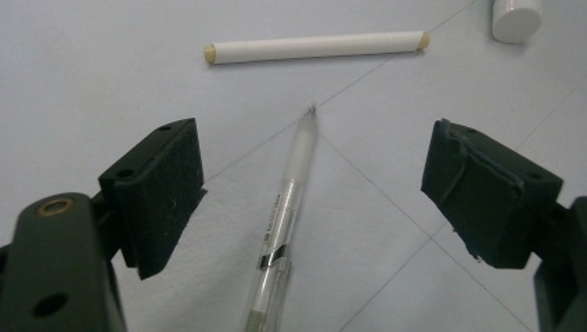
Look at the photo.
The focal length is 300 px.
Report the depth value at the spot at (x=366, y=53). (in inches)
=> 7.8 inches.
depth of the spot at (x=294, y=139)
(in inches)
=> 6.6 inches.
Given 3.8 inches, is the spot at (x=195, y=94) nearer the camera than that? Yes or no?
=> No.
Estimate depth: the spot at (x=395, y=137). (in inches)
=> 6.6 inches.
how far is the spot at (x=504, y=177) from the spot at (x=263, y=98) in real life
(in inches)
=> 5.5 inches.
